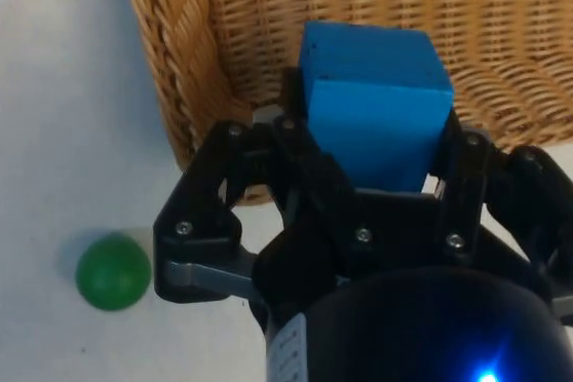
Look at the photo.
the green ball width estimate: 4.3 cm
depth of the green ball: 35.9 cm
